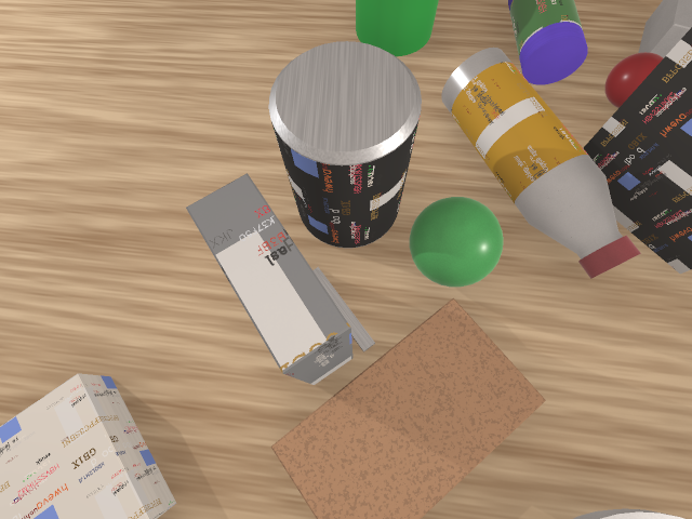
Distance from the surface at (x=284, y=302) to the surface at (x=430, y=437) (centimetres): 12.9 centimetres
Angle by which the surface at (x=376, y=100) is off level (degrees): 0°
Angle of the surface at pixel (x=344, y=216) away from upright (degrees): 0°
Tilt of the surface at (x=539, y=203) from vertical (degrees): 23°
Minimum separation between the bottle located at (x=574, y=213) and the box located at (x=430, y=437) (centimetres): 7.4 centimetres
